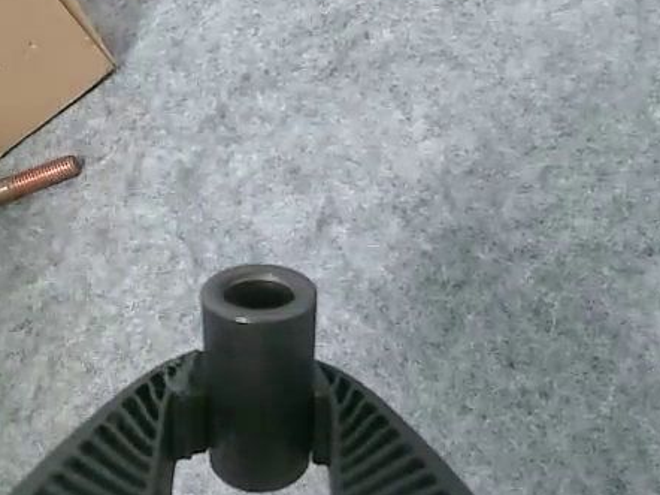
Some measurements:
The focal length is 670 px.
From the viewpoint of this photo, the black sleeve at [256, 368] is 11 cm away.
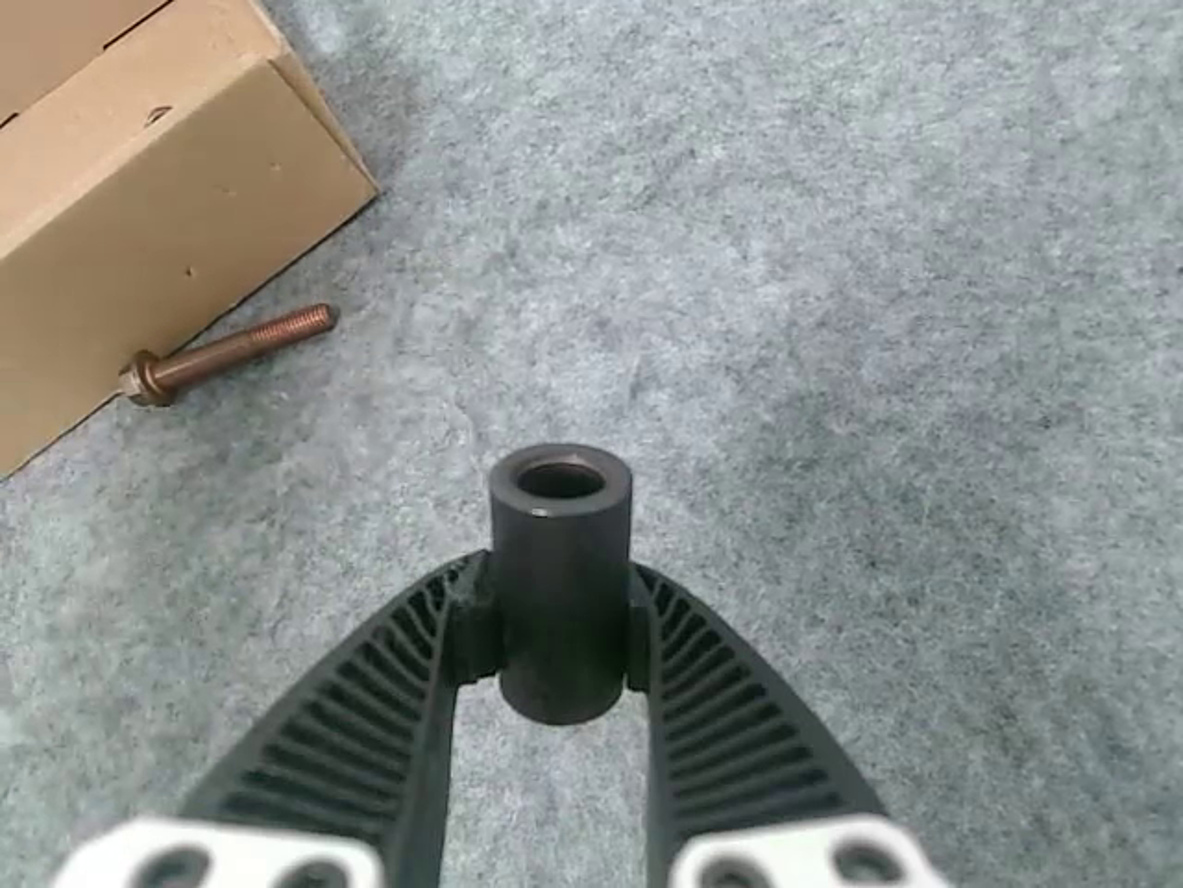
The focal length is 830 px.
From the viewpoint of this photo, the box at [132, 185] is 25 cm away.
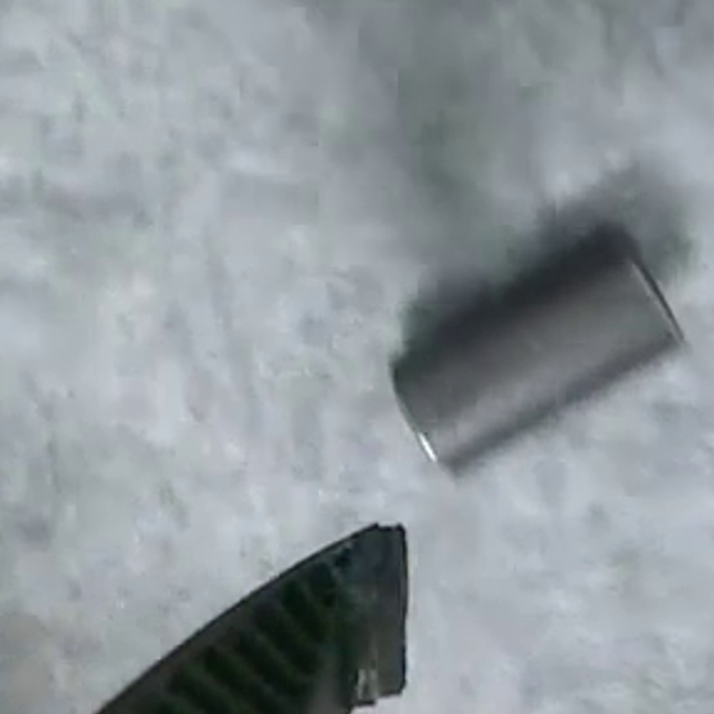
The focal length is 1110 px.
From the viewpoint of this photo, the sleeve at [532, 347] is 13 cm away.
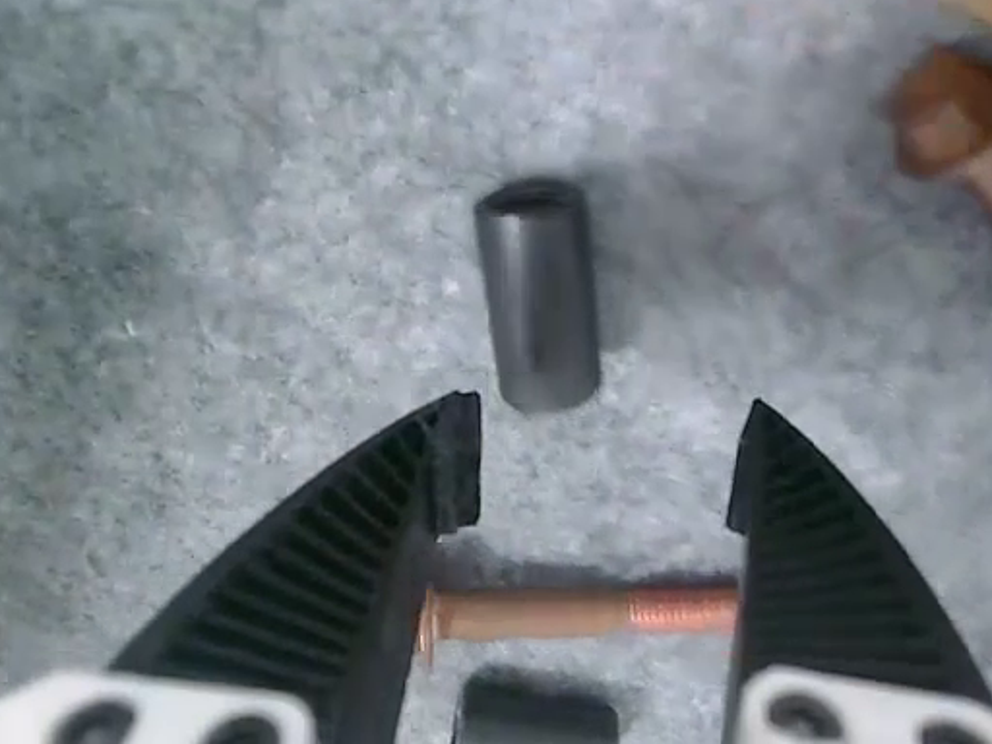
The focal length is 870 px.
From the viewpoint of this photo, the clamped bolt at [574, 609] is 17 cm away.
